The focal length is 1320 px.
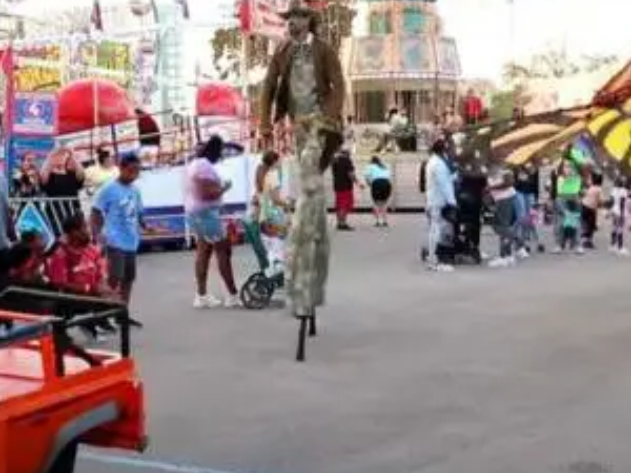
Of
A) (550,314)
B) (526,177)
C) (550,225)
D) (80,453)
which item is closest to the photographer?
(80,453)

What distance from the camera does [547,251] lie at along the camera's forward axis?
18.8 m

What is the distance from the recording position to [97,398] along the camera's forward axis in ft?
16.0

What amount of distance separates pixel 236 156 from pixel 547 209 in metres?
6.07

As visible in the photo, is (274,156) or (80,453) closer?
(80,453)

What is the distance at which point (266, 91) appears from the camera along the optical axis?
9.77 metres

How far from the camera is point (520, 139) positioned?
10.1 meters

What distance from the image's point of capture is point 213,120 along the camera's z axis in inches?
922

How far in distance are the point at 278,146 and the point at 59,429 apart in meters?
8.42

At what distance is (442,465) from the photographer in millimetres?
6626

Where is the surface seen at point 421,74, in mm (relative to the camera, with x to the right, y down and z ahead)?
(3332, -5078, 41032)

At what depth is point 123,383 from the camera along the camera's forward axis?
5006 millimetres

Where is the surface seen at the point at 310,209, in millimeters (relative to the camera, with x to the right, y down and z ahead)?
(-37, -202, 9676)

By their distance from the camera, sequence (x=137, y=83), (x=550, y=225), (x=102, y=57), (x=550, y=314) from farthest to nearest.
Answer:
(x=102, y=57) → (x=137, y=83) → (x=550, y=225) → (x=550, y=314)

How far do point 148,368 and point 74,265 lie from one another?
4.70 feet

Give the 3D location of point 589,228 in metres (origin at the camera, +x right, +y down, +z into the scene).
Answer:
(4.01, -0.12, 19.08)

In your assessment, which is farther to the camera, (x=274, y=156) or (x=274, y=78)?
(x=274, y=156)

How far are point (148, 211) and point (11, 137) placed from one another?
231cm

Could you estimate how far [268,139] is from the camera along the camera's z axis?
1073 centimetres

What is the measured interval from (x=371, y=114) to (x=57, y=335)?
3842 centimetres

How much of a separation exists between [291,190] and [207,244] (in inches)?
51.6

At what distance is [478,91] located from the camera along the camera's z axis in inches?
1918

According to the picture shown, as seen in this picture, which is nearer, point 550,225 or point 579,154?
point 579,154
